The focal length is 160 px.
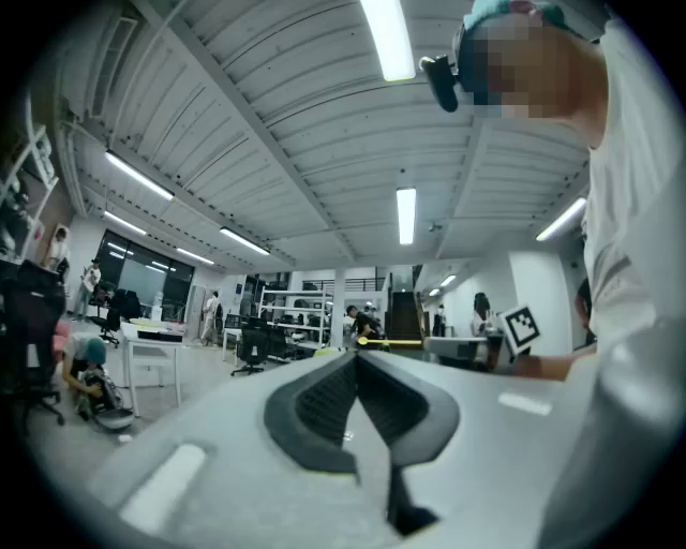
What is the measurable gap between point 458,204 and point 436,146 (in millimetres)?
875

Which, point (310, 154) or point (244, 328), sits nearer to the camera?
point (310, 154)

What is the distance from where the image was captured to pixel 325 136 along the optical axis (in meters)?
1.384

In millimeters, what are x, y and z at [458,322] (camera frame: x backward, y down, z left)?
(-4860, 1705, -3819)

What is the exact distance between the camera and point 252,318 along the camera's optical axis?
2592 mm

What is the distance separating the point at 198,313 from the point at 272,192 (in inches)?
188.73

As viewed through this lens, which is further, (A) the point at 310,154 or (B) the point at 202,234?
(B) the point at 202,234

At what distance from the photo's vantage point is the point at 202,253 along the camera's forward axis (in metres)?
3.966

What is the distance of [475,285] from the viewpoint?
12.661ft

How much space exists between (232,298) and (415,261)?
5822 mm

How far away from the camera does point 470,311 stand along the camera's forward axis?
4.121 m

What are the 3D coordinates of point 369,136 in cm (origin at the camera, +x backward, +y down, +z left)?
(-137.0, -140.9, -21.9)

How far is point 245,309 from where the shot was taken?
493.2 centimetres

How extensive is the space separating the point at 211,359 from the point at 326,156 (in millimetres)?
4457

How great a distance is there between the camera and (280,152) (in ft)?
4.785

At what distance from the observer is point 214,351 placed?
336.2cm

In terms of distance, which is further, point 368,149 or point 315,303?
point 315,303
